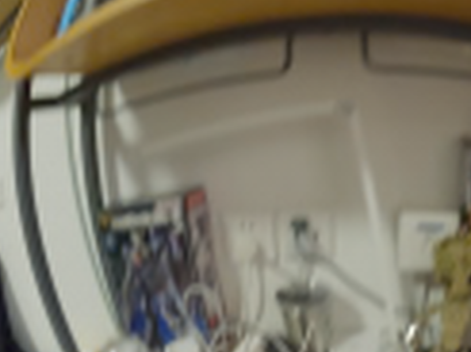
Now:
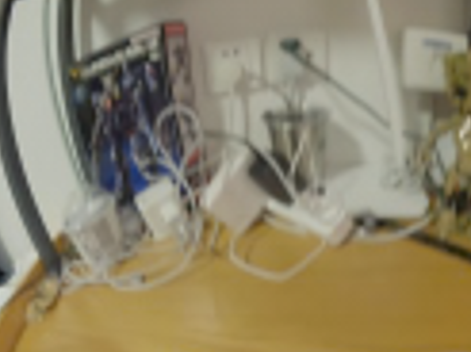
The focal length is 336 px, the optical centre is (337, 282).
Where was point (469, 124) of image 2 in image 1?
[453, 308]
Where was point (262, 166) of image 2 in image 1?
[276, 350]
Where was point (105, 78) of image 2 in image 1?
[133, 235]
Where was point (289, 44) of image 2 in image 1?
[298, 223]
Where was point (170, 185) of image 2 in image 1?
[195, 345]
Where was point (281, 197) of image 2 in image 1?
out of view
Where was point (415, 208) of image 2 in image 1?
out of view
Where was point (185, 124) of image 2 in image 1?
[208, 290]
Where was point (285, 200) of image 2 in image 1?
out of view
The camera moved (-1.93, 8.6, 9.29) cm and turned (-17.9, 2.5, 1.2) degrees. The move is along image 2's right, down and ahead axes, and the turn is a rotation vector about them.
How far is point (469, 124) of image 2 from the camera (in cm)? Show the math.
Match in image 1: (453, 308)
Lens distortion: too large to triangulate
Depth ~ 36.5 cm
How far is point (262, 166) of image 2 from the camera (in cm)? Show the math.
Match in image 1: (276, 350)
Lens distortion: too large to triangulate
Depth ~ 36.9 cm
